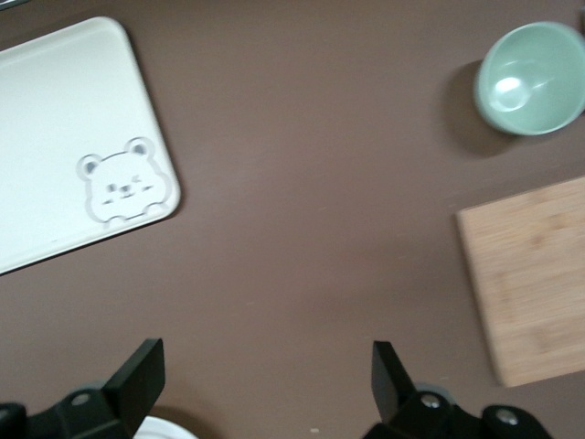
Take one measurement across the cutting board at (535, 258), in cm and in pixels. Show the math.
Actual size ≈ 23.7 cm
Endpoints: (520, 194), (562, 373)
Size in pixels = √((562 − 520)² + (373 − 194)²) = 184 px
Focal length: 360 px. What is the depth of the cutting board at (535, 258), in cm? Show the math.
Distance = focal length × actual size ÷ size in pixels = 360 × 23.7 ÷ 184 = 46.4 cm
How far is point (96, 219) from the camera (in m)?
0.466
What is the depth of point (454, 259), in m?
0.459
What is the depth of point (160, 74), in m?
0.459
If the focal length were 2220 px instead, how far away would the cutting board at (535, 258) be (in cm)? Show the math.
Distance = focal length × actual size ÷ size in pixels = 2220 × 23.7 ÷ 184 = 285.9 cm
